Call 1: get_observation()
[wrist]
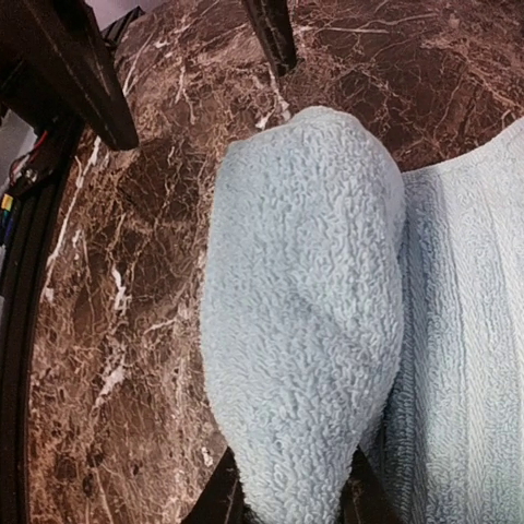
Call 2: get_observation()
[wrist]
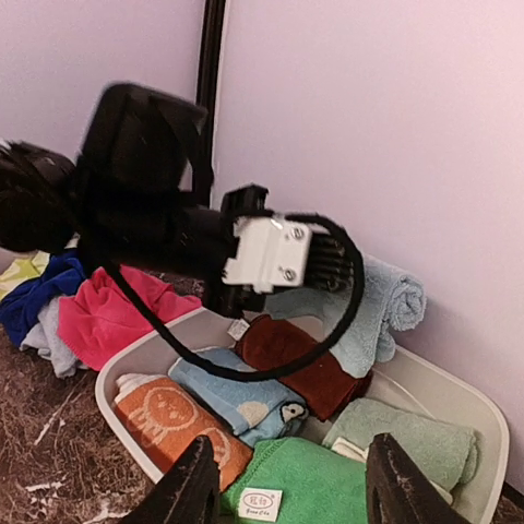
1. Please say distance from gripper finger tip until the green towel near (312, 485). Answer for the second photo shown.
About 188 millimeters
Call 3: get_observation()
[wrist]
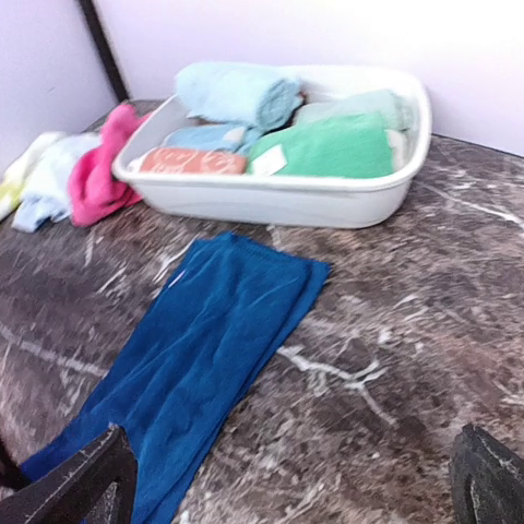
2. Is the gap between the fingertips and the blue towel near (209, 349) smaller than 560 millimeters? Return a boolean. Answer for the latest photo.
True
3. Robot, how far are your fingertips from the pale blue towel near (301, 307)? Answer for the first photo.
About 45 millimeters
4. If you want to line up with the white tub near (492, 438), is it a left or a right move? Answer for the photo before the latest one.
Right
